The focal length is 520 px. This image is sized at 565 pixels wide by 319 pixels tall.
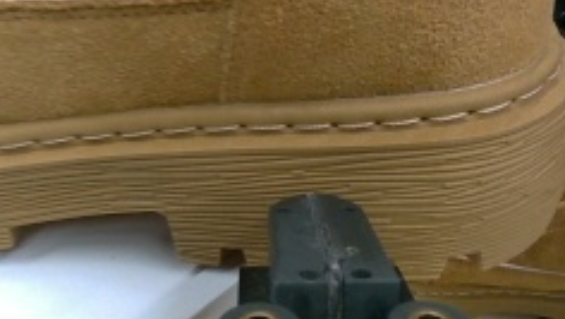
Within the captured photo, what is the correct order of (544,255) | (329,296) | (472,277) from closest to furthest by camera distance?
1. (329,296)
2. (544,255)
3. (472,277)

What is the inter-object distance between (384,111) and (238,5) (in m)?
0.041

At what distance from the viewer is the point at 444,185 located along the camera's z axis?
128 mm

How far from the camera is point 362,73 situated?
0.121m

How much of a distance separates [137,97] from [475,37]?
0.260ft

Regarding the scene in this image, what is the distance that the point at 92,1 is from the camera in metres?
0.115

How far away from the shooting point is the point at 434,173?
127 millimetres

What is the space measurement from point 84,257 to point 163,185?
3.1 cm

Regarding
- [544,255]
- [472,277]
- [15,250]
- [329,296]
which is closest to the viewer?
[329,296]

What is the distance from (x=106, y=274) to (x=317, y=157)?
0.059m

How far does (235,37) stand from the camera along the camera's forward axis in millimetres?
117

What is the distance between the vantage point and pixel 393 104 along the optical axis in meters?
0.123

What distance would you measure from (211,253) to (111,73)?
49 millimetres

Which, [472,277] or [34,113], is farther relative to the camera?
[472,277]

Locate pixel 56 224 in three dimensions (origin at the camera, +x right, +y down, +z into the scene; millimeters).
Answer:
(-67, 19, 152)

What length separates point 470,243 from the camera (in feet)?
0.450

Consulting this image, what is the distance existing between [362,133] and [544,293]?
0.752ft

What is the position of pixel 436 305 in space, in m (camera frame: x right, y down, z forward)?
(0.022, 0.021, 0.073)

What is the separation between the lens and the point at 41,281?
0.120 meters

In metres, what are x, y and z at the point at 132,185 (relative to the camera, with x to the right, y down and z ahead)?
(-0.038, 0.007, 0.132)

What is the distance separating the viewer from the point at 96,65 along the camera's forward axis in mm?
121

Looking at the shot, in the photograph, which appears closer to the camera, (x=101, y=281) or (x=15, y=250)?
(x=101, y=281)

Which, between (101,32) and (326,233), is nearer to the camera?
(326,233)
